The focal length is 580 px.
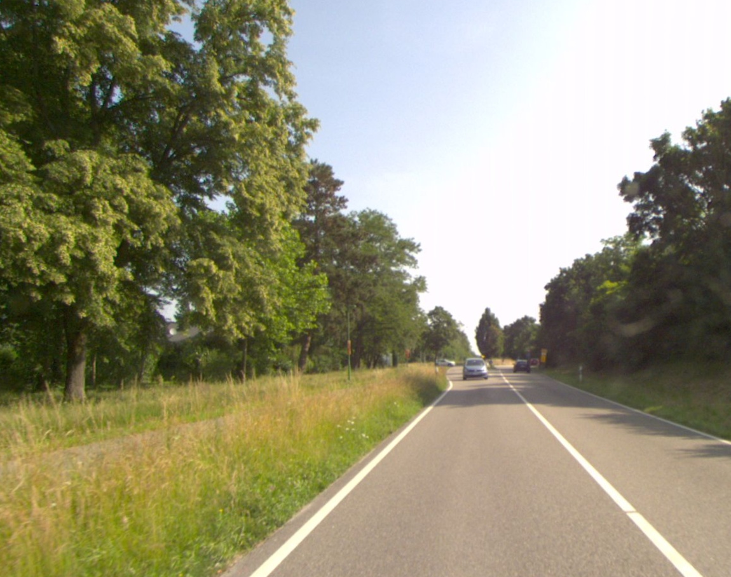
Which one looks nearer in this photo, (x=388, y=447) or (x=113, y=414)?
(x=388, y=447)

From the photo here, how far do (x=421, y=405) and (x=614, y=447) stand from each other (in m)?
8.72

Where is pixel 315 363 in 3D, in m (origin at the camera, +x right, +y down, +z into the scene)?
(-3.92, 6.90, 53.63)

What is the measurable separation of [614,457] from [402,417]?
6769 millimetres

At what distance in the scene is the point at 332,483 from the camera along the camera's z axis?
7530 mm

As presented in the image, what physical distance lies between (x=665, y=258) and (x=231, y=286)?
2074cm

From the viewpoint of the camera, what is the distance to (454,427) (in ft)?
42.9

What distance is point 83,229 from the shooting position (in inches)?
690

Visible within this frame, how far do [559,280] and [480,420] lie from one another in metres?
55.2

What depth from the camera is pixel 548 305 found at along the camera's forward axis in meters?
65.7

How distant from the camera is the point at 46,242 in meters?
17.6

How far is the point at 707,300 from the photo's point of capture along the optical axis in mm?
21236

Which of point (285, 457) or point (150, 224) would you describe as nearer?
point (285, 457)

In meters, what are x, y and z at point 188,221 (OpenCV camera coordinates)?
(-6.30, -2.37, 24.21)

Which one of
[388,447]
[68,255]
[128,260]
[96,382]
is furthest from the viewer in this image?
[96,382]

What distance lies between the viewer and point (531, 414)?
15.0m

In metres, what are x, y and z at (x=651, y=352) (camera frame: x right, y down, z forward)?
(17.25, 3.72, 31.88)

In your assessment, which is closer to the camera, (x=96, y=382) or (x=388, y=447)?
(x=388, y=447)

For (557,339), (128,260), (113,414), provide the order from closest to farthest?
(113,414) < (128,260) < (557,339)

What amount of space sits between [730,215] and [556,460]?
19.3 meters

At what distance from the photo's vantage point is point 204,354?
41857 mm

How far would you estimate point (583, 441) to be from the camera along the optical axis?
33.0ft

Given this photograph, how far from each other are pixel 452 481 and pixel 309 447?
6.80 feet
